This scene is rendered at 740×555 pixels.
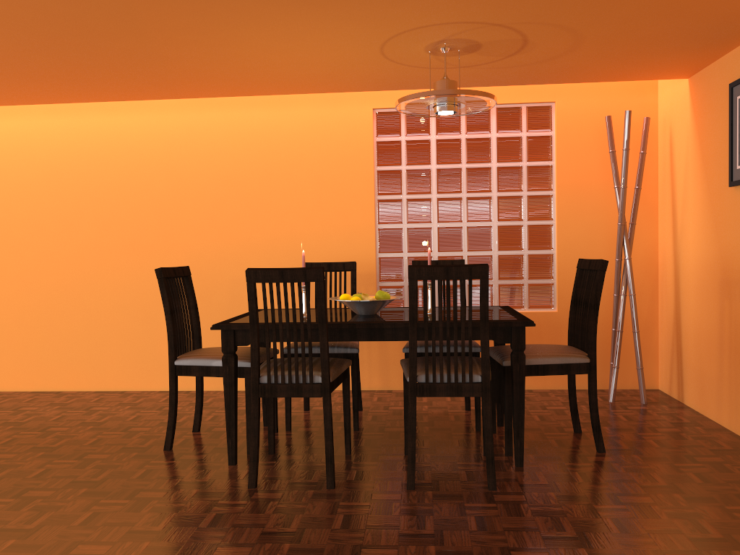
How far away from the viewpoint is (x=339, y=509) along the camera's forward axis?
6.97 feet

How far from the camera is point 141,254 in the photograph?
4019mm

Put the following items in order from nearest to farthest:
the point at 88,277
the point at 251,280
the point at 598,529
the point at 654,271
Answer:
the point at 598,529 → the point at 251,280 → the point at 654,271 → the point at 88,277

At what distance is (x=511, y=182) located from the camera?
3.84 meters

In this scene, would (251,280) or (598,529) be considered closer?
(598,529)

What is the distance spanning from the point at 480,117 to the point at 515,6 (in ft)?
5.11

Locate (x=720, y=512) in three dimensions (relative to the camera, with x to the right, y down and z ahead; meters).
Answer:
(1.12, 0.75, 2.04)

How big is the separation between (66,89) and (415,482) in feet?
8.58

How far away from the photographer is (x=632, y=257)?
379cm

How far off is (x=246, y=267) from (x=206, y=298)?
1.06ft

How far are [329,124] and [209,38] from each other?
1392 millimetres

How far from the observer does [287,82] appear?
3.23 meters

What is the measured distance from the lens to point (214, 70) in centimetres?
300

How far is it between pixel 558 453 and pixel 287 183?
7.32ft

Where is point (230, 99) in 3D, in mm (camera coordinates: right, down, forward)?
(-859, -1094, 3937)

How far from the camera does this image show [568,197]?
3806 mm

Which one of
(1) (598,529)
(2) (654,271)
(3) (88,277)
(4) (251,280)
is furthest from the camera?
(3) (88,277)

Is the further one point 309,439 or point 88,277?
point 88,277

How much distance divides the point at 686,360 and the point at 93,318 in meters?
3.50

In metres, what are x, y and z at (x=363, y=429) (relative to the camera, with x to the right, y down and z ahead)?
(-0.03, 0.73, 3.07)

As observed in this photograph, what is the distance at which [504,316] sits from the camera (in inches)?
102

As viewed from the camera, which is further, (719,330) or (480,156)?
(480,156)

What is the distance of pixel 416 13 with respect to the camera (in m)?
2.33
